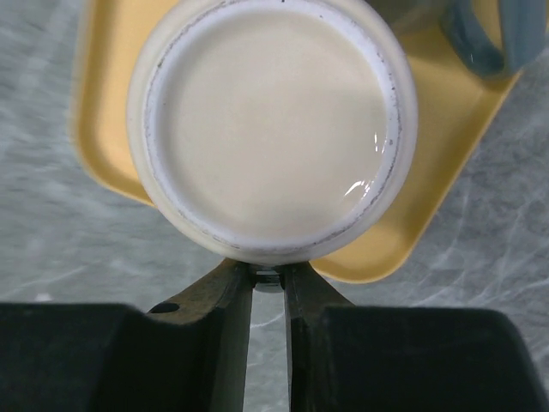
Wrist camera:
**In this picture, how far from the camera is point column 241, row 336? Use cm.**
The camera is 9.7 centimeters from point column 241, row 336.

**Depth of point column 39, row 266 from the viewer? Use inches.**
The depth is 10.4 inches.

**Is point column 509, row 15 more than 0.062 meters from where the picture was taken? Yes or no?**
yes

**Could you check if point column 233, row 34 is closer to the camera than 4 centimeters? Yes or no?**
no

